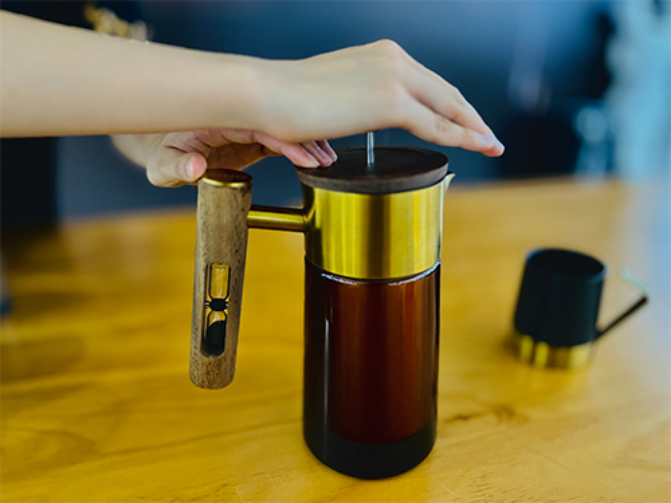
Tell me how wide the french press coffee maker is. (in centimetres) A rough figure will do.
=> About 16 centimetres.
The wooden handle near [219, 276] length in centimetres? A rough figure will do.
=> About 14 centimetres.
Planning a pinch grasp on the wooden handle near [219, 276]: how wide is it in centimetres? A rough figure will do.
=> About 3 centimetres.
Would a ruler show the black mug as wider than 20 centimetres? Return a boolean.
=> False
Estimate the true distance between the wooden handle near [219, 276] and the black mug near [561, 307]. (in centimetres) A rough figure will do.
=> About 30 centimetres.
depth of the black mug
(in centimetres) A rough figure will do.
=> About 65 centimetres.
